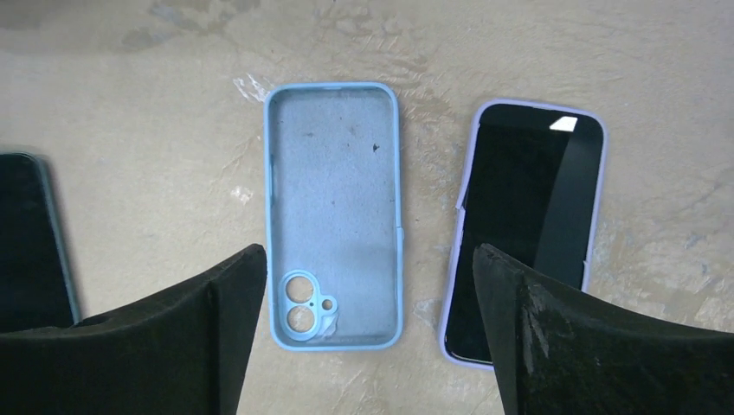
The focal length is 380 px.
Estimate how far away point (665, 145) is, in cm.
21.8
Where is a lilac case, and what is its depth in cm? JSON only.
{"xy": [538, 105], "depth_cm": 20.8}
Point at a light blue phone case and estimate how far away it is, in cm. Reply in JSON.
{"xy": [332, 123], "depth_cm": 21.8}
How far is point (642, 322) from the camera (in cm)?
7.4
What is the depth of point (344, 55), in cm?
22.1
